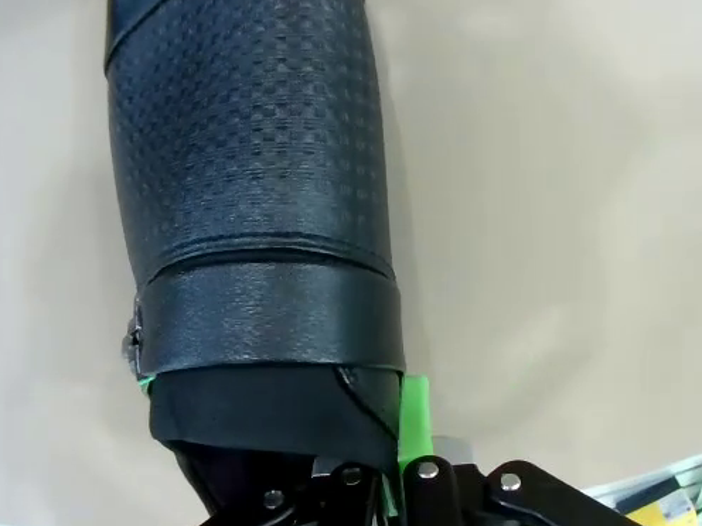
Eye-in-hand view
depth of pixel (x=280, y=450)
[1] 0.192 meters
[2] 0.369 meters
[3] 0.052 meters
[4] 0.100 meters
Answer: 4
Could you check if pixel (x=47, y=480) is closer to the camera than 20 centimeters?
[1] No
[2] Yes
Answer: 1
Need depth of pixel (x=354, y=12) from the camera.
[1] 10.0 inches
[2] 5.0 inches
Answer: 2
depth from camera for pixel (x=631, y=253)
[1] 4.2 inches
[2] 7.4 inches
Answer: 2
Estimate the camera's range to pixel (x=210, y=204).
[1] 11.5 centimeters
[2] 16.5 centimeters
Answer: 1
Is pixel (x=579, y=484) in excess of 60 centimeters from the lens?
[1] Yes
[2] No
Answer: 2
